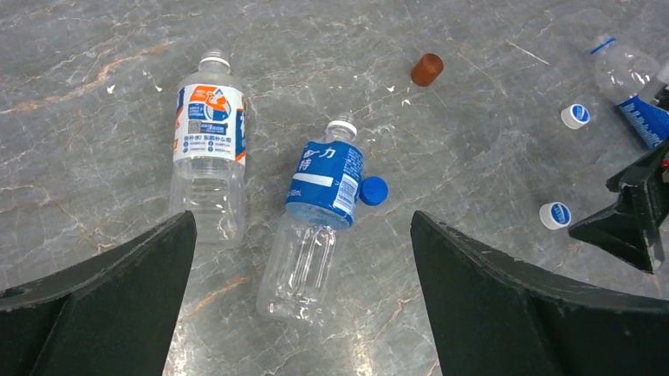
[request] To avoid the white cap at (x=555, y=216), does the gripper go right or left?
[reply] left
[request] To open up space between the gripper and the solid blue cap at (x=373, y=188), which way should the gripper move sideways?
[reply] left
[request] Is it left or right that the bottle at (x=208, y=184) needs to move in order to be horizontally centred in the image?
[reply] right
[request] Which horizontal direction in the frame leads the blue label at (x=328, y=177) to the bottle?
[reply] left
